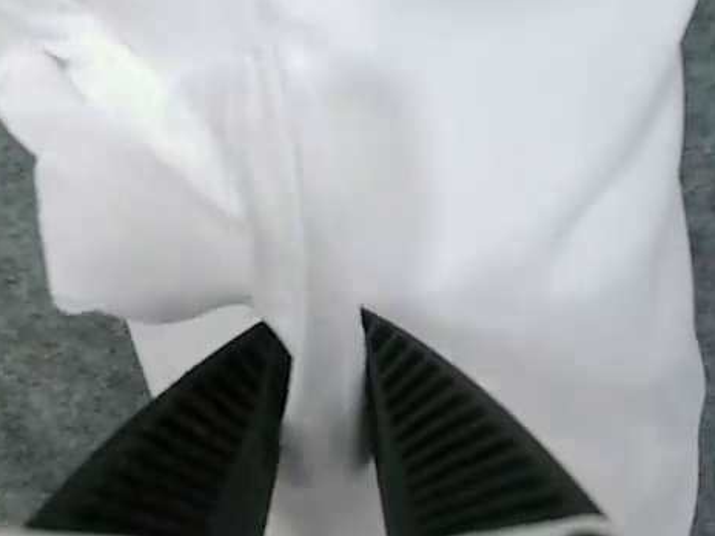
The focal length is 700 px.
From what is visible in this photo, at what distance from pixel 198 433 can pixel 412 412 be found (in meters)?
0.030

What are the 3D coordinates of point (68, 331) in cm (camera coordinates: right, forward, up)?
(-6.6, 16.3, -1.5)

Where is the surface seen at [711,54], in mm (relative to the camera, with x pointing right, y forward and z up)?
(69, 134, 42)

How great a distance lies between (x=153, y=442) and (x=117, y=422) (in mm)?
88

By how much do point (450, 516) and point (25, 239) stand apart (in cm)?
11.2

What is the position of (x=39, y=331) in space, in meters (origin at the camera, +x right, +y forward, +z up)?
(-0.073, 0.163, -0.014)

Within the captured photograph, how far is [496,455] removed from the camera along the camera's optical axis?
0.093 metres

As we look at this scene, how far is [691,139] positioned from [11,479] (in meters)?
0.181

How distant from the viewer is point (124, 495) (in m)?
0.086

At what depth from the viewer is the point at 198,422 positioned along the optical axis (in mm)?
99

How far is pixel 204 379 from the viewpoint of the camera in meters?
0.109

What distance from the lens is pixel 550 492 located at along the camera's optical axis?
0.287 feet

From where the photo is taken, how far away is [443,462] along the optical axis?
93mm

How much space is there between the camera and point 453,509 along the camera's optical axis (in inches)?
3.37

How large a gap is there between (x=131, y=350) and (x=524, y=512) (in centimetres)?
10.9

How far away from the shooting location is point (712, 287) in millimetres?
160

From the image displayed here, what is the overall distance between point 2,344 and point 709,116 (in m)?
0.162

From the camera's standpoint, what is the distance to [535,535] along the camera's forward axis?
79 millimetres
